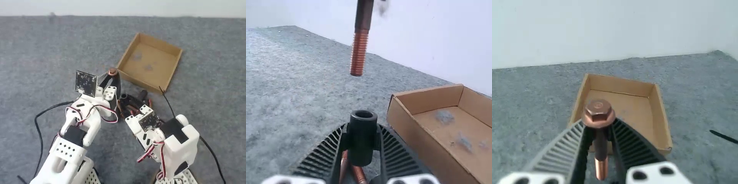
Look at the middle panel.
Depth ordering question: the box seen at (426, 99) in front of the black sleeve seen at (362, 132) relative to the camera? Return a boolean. false
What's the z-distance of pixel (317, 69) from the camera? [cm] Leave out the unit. 34.7
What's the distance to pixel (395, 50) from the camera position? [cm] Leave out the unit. 45.0
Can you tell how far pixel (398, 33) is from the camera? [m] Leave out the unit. 0.430
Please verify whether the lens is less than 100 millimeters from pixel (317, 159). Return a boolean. true
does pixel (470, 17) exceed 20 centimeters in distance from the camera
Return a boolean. true
